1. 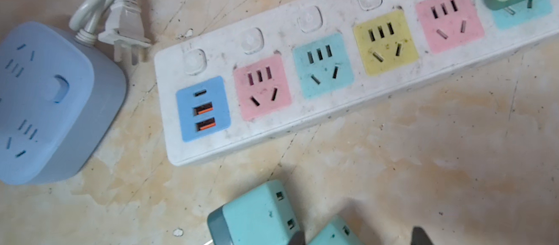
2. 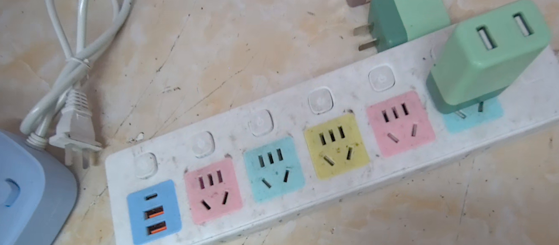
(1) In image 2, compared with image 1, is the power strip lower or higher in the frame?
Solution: lower
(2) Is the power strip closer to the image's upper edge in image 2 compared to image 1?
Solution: no
